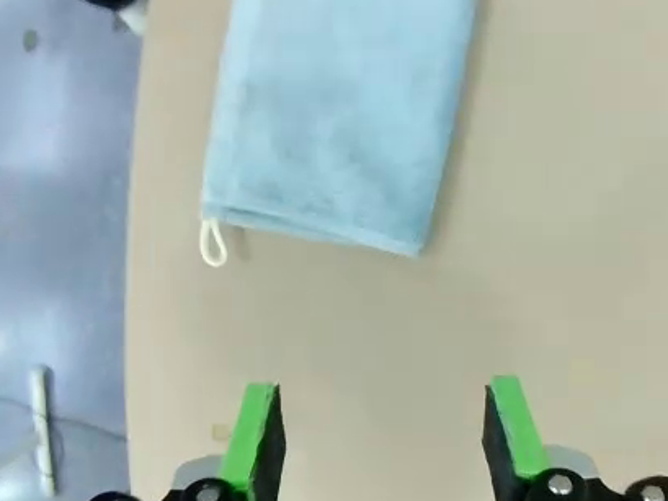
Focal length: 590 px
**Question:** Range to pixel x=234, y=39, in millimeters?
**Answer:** 415 mm

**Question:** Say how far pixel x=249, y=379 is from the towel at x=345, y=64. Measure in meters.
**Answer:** 0.242 m

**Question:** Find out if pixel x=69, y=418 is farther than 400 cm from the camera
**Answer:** No

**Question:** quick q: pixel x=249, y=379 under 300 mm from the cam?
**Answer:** No

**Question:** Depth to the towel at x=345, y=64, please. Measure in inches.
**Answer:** 15.1 in

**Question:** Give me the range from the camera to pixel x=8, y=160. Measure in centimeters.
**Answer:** 180.8 cm

